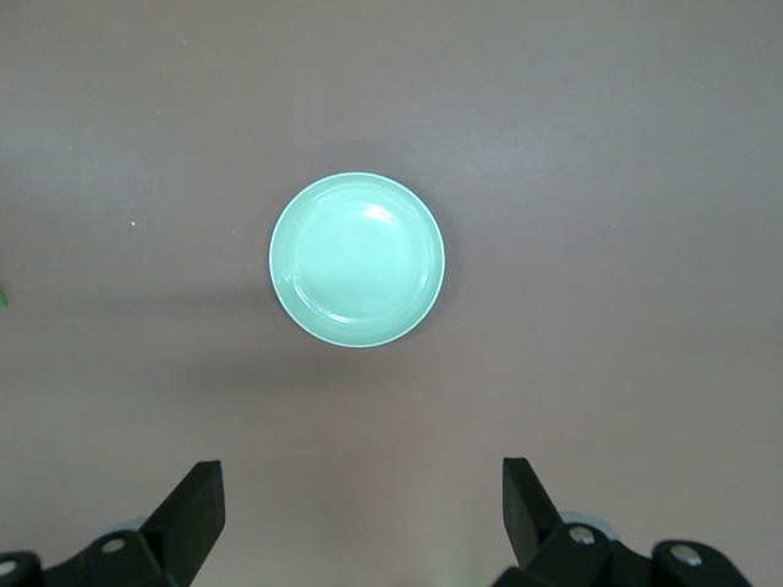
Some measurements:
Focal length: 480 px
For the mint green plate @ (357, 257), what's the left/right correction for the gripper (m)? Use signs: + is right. -0.028
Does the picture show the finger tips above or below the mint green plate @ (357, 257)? below
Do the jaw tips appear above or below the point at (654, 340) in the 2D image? below
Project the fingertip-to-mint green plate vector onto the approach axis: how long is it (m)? 0.400
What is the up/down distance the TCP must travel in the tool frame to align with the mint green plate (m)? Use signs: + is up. 0.058
